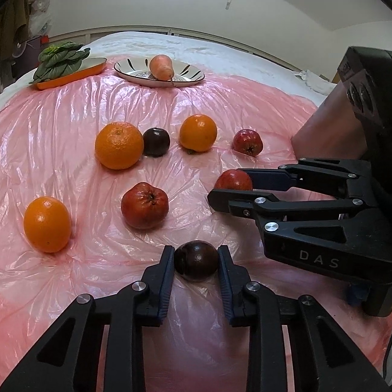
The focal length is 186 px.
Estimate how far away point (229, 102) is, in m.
0.27
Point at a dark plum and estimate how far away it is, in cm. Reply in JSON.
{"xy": [196, 263], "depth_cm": 10.0}
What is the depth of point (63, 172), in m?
0.13
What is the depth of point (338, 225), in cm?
6.7
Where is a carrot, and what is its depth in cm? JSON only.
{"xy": [161, 67], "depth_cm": 25.2}
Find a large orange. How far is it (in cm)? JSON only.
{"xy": [119, 145], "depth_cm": 13.8}
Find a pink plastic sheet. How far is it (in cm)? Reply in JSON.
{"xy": [42, 150], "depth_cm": 12.6}
